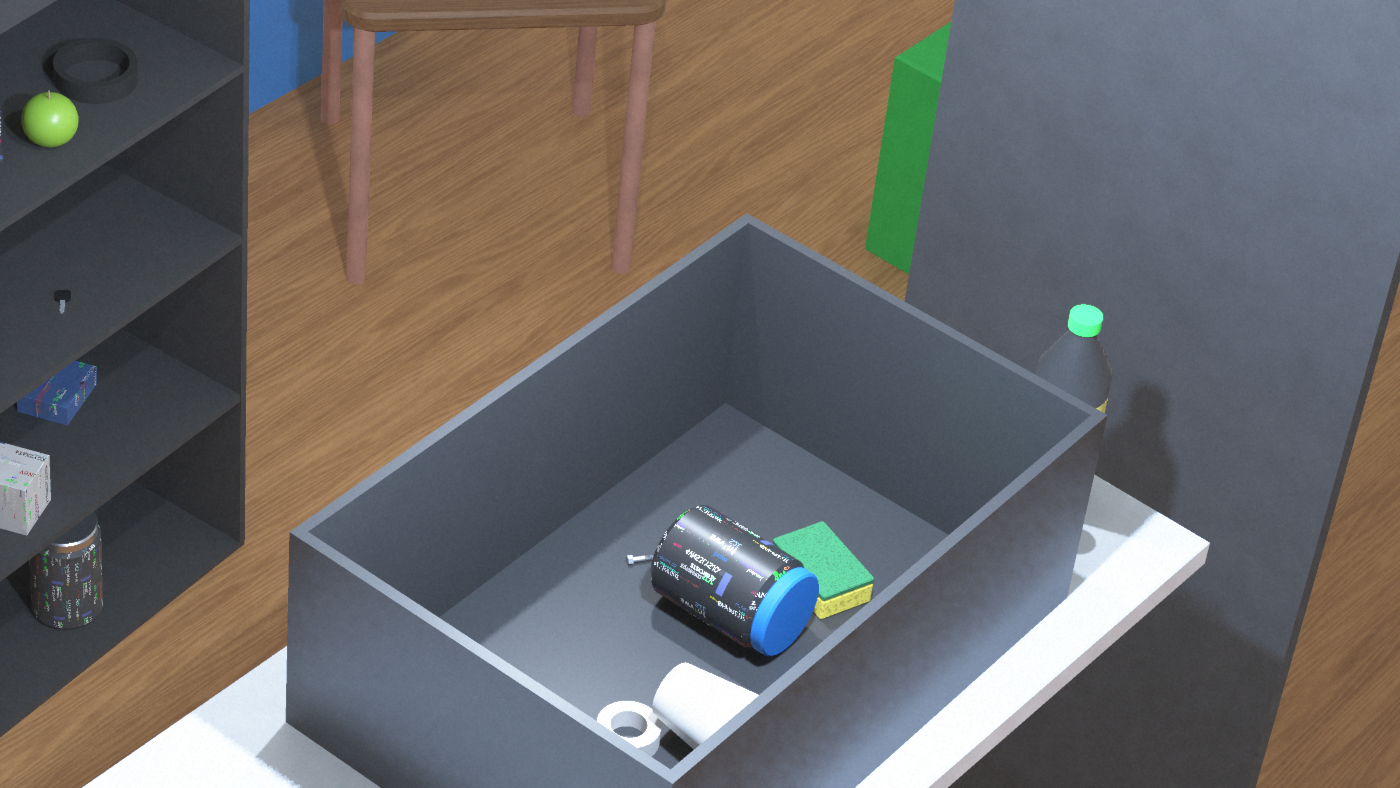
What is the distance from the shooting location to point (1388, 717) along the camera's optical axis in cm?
441.3

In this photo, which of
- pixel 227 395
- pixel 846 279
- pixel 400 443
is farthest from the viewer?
pixel 400 443

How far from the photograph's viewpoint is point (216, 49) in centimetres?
398.2

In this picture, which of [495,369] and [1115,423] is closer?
[1115,423]

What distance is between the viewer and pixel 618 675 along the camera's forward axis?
3016mm

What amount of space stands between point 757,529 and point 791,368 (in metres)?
0.159

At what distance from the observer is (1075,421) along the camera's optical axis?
118.89 inches

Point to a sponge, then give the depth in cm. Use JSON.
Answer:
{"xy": [829, 568], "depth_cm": 310.2}

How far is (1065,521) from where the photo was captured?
10.002 ft

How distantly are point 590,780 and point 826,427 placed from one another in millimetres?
634

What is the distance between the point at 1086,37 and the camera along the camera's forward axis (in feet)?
10.980

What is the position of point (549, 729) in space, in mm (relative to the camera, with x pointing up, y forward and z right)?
(-261, 2697, -117)

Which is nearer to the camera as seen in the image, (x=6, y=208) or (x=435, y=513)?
(x=435, y=513)

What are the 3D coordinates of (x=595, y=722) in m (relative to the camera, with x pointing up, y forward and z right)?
(-0.253, 2.669, -0.080)

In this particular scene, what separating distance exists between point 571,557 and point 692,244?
1939mm

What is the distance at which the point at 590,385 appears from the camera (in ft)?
10.077

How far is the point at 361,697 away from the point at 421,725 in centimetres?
6.7

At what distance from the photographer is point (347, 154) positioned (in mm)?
5114
